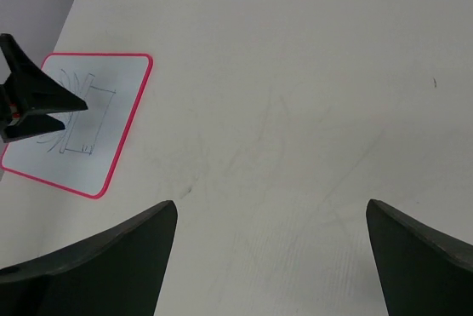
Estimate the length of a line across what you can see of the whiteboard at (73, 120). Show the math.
Actual size: about 27.7 cm
Endpoints: (50, 184), (98, 53)
Apparent size = sqrt((98 - 50)^2 + (184 - 53)^2) = 140 px
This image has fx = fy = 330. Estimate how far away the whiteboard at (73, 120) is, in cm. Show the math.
Distance from the camera = focal length * actual size / apparent size = 330 * 27.7 / 140 = 65.3 cm
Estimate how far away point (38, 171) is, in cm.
64.6
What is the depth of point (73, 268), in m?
0.075
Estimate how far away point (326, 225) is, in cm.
39.1
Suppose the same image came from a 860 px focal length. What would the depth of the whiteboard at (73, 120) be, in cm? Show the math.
Distance from the camera = focal length * actual size / apparent size = 860 * 27.7 / 140 = 170.2 cm
